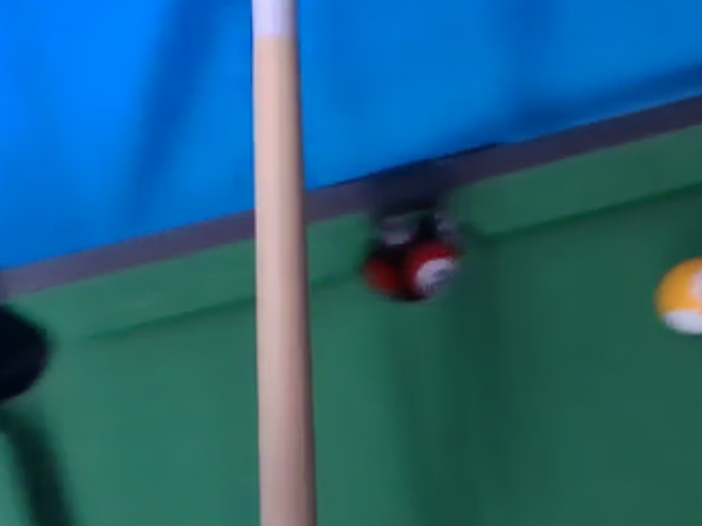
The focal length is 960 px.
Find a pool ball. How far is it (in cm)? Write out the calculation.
Position in the image: (698, 297)
Endpoints: (700, 259), (700, 334)
Size in the image = 334 - 259 = 75 px
Real size: about 2.5 cm
Distance = focal length * real size / size in the image = 960 * 2.5 / 75 = 32.0 cm
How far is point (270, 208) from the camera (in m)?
0.179
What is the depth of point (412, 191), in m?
0.313
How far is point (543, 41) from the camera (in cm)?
37.9
